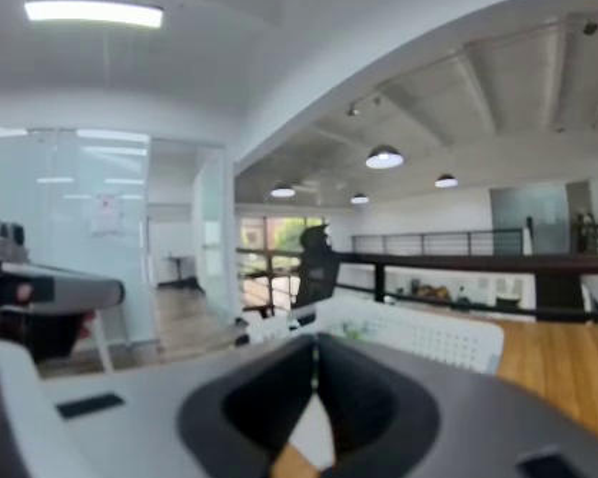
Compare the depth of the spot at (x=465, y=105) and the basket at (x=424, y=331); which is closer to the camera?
the basket at (x=424, y=331)
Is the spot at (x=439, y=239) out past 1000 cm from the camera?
no
